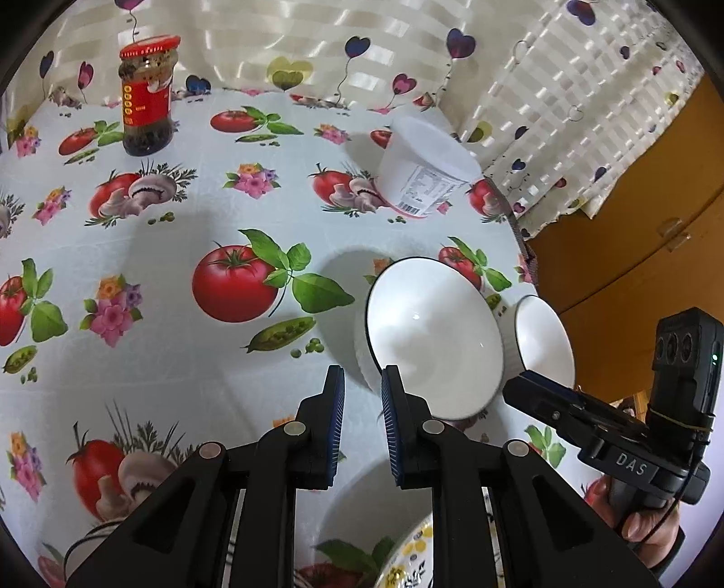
In three-dimensional space, how far apart are point <373, 292> and point <539, 140>? Give it in centimetres. A rough figure will do. Don't use digits. Answer: seventy-eight centimetres
Tell me which of point <373, 292> and point <268, 81> is more distant from the lens. Answer: point <268, 81>
the depth at point <372, 108>? Give it in centimetres. A rough figure will do. Don't use digits. Answer: forty-three centimetres
Camera-to-point <469, 229> range? Give it in centimetres. A rough figure will do. Don't use digits. Answer: thirty-six centimetres
So how far away from us is point <539, 140> in this picture? Give it in centimetres. A rough figure will do. Don't use digits. Answer: fifty-six centimetres
Which is at less depth: point <432, 69> or point <463, 156>? Answer: point <463, 156>
